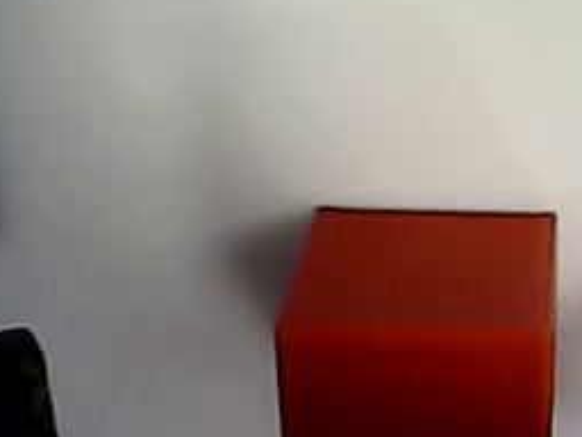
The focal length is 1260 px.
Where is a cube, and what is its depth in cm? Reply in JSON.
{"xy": [417, 319], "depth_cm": 8.4}
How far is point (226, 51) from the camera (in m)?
0.098
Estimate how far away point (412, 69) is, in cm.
9.7
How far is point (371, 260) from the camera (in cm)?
9.3
